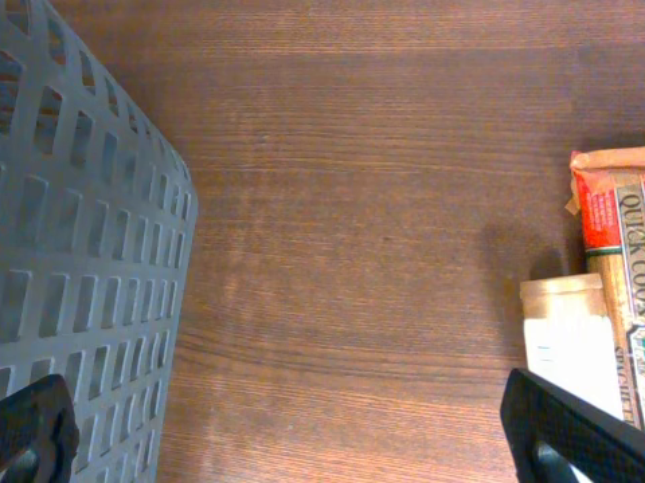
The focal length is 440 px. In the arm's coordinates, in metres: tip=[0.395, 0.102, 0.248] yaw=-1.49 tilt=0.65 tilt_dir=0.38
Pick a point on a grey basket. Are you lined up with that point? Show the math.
Grey basket: at (19, 242)
Where the gripper would land if it went straight down: (358, 336)
Error right in the image ≈ -0.112 m
Error up in the image ≈ 0.043 m
Image right, in the arm's axes = (cos(yaw), sin(yaw)) = (cos(-1.49), sin(-1.49)) = (0.081, -0.997)
Image up, in the arm's axes = (-sin(yaw), cos(yaw)) = (0.997, 0.081)
Move = error right * image right + error up * image up = -0.112 * (0.081, -0.997) + 0.043 * (0.997, 0.081) = (0.034, 0.115) m
New position = tip + move = (0.395, 0.102) + (0.034, 0.115) = (0.429, 0.217) m
Length of the move = sqrt(0.034^2 + 0.115^2) = 0.120 m
Lined up (within 0.02 m)? 0.120 >= 0.02, so no
